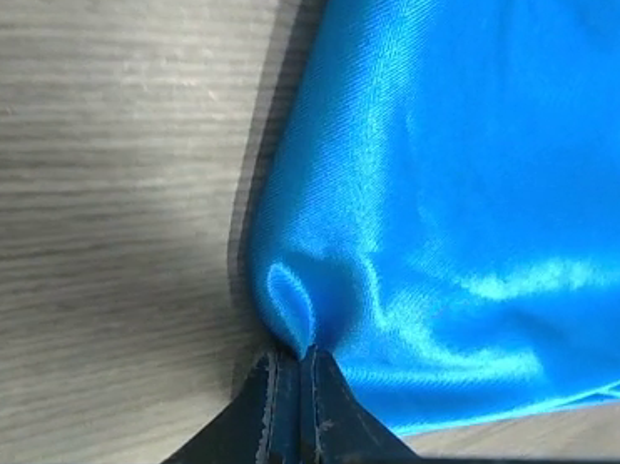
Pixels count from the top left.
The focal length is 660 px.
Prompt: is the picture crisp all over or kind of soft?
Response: it's kind of soft and a bit blurry, especially toward the edges.

Prompt: Of the point at (605, 80) and the point at (204, 291), which one is farther from the camera? Reply in plain English.
Response: Ranking the point at (204, 291) and the point at (605, 80) by depth, the farther comes out as the point at (605, 80).

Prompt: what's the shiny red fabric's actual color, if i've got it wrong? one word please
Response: blue

Prompt: What is the depth value of the point at (254, 214)? Reply in plain English.
Response: The depth of the point at (254, 214) is 13.1 cm.

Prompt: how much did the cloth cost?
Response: i can't tell what it cost from a photo.

